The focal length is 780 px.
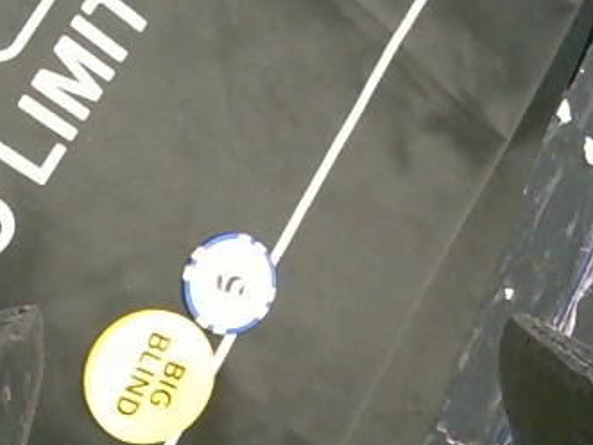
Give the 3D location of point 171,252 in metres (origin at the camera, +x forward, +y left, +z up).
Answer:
(0.292, 0.047, -0.011)

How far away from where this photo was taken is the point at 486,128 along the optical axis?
14.51 inches

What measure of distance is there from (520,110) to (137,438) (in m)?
0.23

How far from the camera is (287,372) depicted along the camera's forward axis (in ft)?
1.06

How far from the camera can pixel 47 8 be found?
0.860ft

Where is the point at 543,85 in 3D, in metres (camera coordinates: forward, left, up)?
(0.389, -0.123, 0.068)

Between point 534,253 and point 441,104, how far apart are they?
0.10 m

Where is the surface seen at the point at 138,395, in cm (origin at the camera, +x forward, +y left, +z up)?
(28.9, 5.9, -6.5)

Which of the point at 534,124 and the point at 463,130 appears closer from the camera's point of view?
the point at 463,130

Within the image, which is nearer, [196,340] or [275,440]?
[196,340]

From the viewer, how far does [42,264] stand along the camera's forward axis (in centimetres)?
26.8

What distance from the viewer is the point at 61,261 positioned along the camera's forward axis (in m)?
0.27

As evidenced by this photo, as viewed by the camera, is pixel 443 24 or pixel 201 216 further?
pixel 443 24

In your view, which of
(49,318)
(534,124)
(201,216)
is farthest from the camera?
(534,124)

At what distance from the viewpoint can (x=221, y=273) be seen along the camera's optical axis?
304 millimetres

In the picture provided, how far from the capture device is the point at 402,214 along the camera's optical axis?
347 mm

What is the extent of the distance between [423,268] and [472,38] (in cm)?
10.8

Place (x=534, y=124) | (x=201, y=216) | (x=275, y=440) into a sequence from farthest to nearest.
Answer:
(x=534, y=124), (x=275, y=440), (x=201, y=216)

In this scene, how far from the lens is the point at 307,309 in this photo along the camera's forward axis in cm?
32.6

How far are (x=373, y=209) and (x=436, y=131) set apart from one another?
48 mm

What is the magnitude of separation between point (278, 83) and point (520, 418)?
0.656 feet

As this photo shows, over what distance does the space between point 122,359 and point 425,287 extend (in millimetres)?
145

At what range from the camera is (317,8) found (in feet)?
1.04
